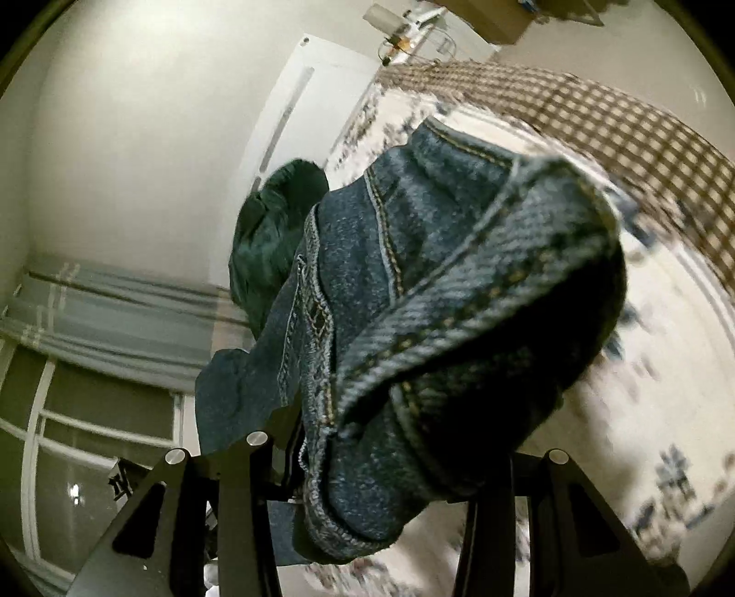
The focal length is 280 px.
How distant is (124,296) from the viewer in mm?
1498

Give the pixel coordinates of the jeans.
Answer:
[437,285]

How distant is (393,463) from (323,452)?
20 mm

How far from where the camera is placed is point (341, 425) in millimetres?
67

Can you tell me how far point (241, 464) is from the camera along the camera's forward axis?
65mm

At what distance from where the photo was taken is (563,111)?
0.565 ft

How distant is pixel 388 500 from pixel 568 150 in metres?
0.295

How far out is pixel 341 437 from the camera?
67 mm

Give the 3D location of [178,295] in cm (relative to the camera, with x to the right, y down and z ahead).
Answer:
(-140.8, -12.3, 177.5)

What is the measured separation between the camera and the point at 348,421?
2.64 inches

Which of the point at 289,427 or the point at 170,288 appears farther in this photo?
the point at 170,288

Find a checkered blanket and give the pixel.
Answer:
(619,128)

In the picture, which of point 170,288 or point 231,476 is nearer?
point 231,476

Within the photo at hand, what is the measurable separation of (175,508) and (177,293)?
2.221 m

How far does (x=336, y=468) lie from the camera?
6.7 centimetres

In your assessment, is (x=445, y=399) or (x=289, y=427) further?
(x=289, y=427)

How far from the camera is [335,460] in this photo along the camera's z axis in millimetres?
68

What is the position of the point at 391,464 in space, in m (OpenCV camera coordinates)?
(0.006, 0.036, 0.060)
